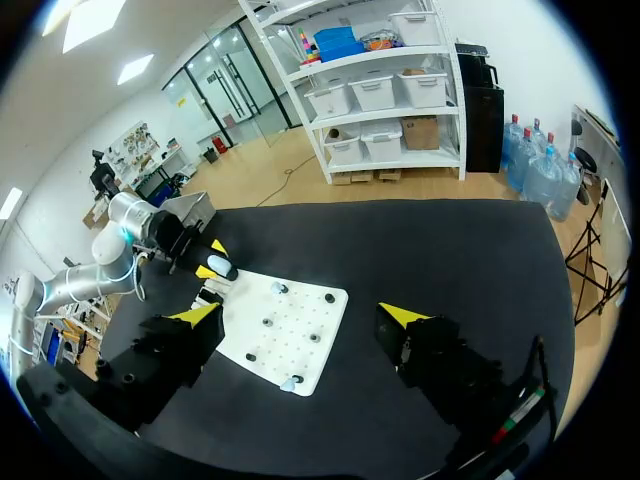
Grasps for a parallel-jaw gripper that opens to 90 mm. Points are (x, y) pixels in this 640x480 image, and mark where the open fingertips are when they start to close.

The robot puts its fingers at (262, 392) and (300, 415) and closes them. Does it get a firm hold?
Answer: No

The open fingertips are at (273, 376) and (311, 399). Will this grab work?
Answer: Yes

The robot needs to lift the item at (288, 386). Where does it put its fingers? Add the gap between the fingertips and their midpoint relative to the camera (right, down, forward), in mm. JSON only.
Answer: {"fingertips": [[278, 374], [307, 394]], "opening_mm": 49, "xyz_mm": [-19, 190, 216]}

